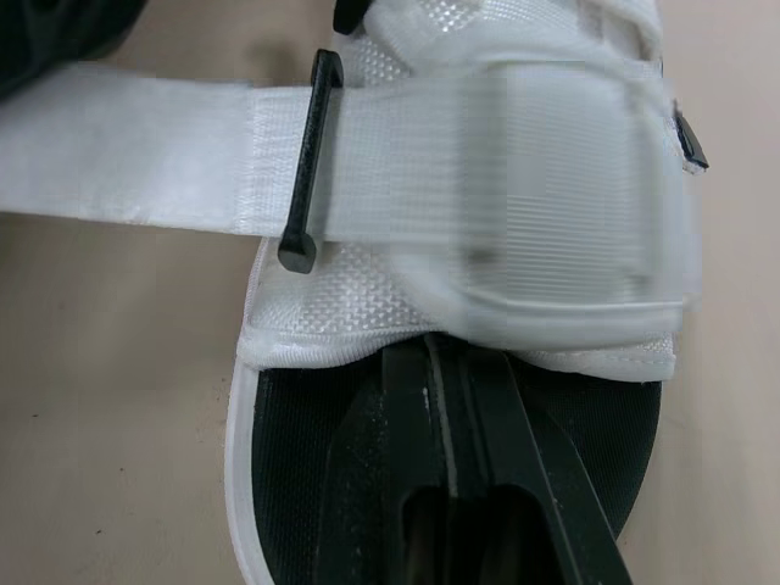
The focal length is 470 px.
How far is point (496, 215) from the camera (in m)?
0.07
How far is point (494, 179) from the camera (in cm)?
6.5
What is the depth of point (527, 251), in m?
0.07
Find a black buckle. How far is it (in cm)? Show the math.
Location: (296, 255)
Edge pixels: (293, 270), (335, 53)
Size in the image = sqrt((335 - 293)^2 + (270 - 53)^2) = 221 px
Real size: about 3.6 cm
Depth = focal length * real size / size in the image = 470 * 3.6 / 221 = 7.7 cm
